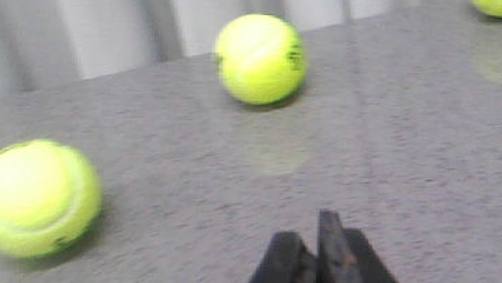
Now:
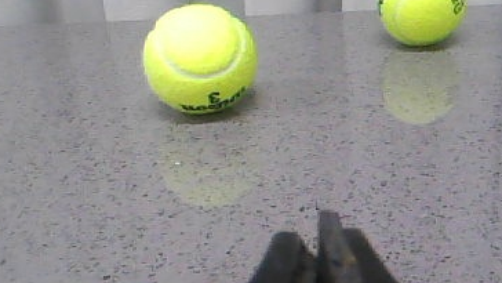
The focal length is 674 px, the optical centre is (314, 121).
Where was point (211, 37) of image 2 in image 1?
[40, 186]
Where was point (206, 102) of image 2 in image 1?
[50, 249]
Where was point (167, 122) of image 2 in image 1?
[13, 272]
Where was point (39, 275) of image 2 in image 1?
out of view
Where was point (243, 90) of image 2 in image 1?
[89, 222]
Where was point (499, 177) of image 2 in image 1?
out of view
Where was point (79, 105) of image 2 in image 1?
out of view
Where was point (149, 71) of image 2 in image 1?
out of view
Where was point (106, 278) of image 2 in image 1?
out of view
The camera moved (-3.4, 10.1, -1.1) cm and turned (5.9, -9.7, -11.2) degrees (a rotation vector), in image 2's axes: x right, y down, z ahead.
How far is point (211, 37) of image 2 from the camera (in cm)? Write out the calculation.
Same point in image 1: (40, 186)
Lens distortion: small
Without the rotation = (40, 186) rotated by (-5.9, 9.7, 11.2) degrees = (149, 210)
Disparity in y = 210 - 37 = 173 px
Pixels from centre = 210 - 121 = 89 px
Depth = (focal length · move down - pixels from centre · move ahead) / disparity = (674 · 10.1 - 89 · (-1.1)) / 173 = (6807.4 - (-97.9)) / 173 = 6905.3 / 173 = 39.9 cm
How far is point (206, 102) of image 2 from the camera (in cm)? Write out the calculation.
Same point in image 1: (50, 249)
Lens distortion: small
Without the rotation = (50, 249) rotated by (-5.9, 9.7, 11.2) degrees = (145, 272)
Disparity in y = 272 - 102 = 170 px
Pixels from centre = 272 - 121 = 151 px
Depth = (focal length · move down - pixels from centre · move ahead) / disparity = (674 · 10.1 - 151 · (-1.1)) / 170 = (6807.4 - (-166.1)) / 170 = 6973.5 / 170 = 41.0 cm
